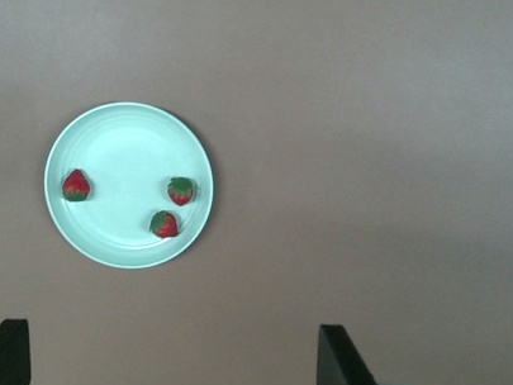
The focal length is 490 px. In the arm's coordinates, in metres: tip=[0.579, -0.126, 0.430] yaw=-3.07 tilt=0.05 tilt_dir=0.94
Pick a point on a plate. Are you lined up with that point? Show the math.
Plate: pixel (128, 128)
Going straight down, the gripper lands at: (208, 175)
Gap right in the picture ≈ -0.094 m
Gap up in the picture ≈ 0.055 m
Picture right, in the arm's axes = (cos(yaw), sin(yaw)) = (cos(-3.07), sin(-3.07)) = (-0.997, -0.072)
Picture up, in the arm's axes = (-sin(yaw), cos(yaw)) = (0.072, -0.997)
Move = gap right × picture right + gap up × picture up = -0.094 × (-0.997, -0.072) + 0.055 × (0.072, -0.997) = (0.098, -0.048) m
Goal = tip + move = (0.579, -0.126) + (0.098, -0.048) = (0.677, -0.174) m
Distance to move = √(0.098² + (-0.048)²) = 0.109 m
Lined up (within 0.02 m)? 0.109 ≥ 0.02, so no
